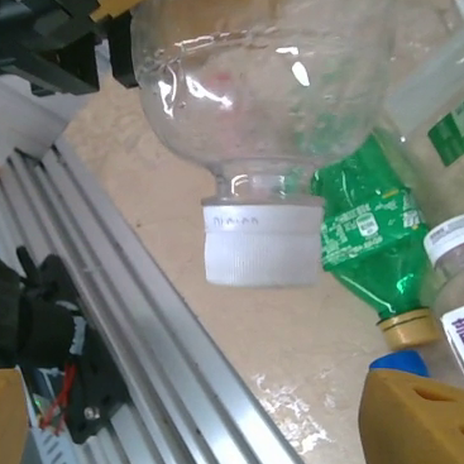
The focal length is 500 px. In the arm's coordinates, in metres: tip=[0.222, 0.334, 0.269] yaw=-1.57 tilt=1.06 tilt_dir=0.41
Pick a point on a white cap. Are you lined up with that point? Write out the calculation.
White cap: at (263, 244)
Where the gripper would land if lowered straight down: (457, 436)
Error right in the image ≈ 0.007 m (measured parallel to the ground, though from here the point appears left of the landing spot)
Error up in the image ≈ 0.035 m
Image right, in the arm's axes = (cos(yaw), sin(yaw)) = (cos(-1.57), sin(-1.57)) = (0.001, -1.000)
Image up, in the arm's axes = (-sin(yaw), cos(yaw)) = (1.000, 0.001)
Move = error right · image right + error up · image up = 0.007 · (0.001, -1.000) + 0.035 · (1.000, 0.001) = (0.035, -0.007) m
Target = tip + move = (0.222, 0.334) + (0.035, -0.007) = (0.257, 0.327) m
Distance to move = √(0.035² + (-0.007)²) = 0.036 m
Lined up (within 0.02 m)? 0.036 ≥ 0.02, so no
